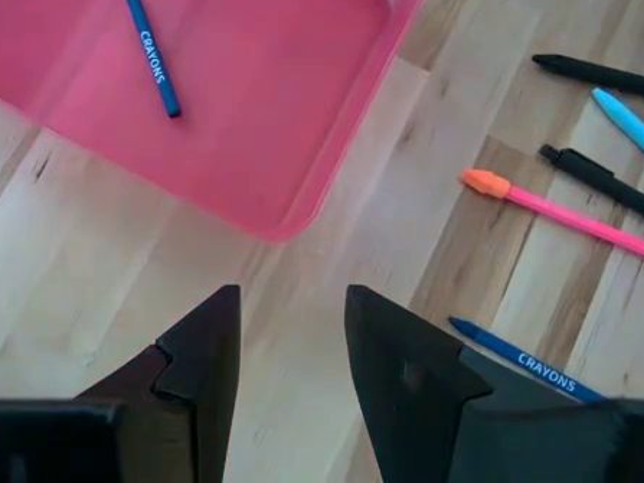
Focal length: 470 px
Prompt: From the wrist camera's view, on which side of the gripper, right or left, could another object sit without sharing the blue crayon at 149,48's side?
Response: right

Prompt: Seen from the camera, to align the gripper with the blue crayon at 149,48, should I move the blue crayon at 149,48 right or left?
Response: right

